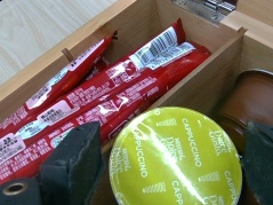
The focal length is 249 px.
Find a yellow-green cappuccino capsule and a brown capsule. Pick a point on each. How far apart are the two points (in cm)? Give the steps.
Yellow-green cappuccino capsule: at (174, 170), depth ≈ 9.6 cm
Brown capsule: at (269, 101), depth ≈ 12.1 cm
Offset across the image ≈ 5.6 cm
Depth offset = 12.1 - 9.6 = 2.5 cm
Distance = sqrt(offset across the image^2 + depth offset^2) = sqrt(5.6^2 + 2.5^2) = 6.1 cm
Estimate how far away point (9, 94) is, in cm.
13.6
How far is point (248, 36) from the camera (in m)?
0.120
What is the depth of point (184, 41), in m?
0.158
